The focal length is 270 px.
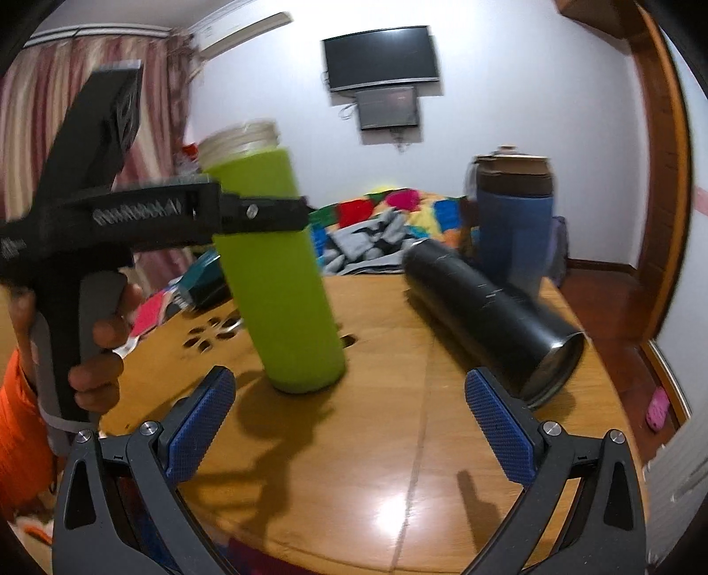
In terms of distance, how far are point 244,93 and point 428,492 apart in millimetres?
2441

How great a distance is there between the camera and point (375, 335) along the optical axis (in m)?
0.25

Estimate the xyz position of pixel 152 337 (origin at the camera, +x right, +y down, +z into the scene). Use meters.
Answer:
(-0.263, 0.059, 0.298)

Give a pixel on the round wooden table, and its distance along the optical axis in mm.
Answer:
(398, 442), 147 mm

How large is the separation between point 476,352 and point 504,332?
3.1 centimetres

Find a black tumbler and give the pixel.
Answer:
(491, 323)

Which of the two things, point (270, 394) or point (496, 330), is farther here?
point (270, 394)

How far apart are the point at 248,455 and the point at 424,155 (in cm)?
185.8

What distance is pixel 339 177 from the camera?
1825 mm

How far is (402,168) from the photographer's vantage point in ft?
5.50

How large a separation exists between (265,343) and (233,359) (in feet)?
0.31

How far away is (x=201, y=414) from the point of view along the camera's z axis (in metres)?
0.08

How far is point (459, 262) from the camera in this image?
22.8 centimetres

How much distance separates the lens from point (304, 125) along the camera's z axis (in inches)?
66.33

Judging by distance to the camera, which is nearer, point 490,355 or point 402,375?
point 490,355

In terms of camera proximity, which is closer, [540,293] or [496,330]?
[496,330]

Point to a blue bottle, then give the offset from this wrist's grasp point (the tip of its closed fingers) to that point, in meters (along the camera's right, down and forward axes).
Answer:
(513,221), offset (0.140, -0.098, 0.066)

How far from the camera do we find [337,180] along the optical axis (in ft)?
6.05

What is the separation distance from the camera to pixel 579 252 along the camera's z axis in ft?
4.95

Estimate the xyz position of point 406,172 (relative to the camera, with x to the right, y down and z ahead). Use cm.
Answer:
(39.7, -81.8, 168.5)
